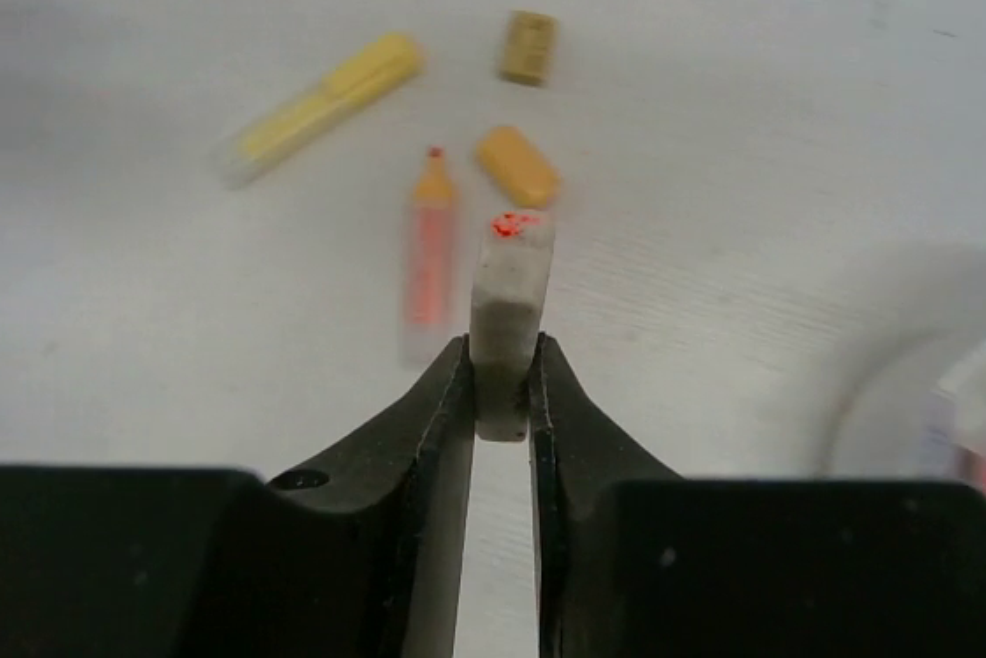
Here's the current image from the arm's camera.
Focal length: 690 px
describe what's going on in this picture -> a dark two-fingered gripper is holding a pale block with red smudges on its tip above a whitish surface. a few small things lie beyond it, including a couple of pens or markers and some yellowish blocks. part of a round white container shows at the right.
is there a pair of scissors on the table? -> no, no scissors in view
Please tell me the depth of the white eraser at [512, 285] as seen from the camera. -> 4.4 inches
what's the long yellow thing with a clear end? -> looks like a marker or highlighter
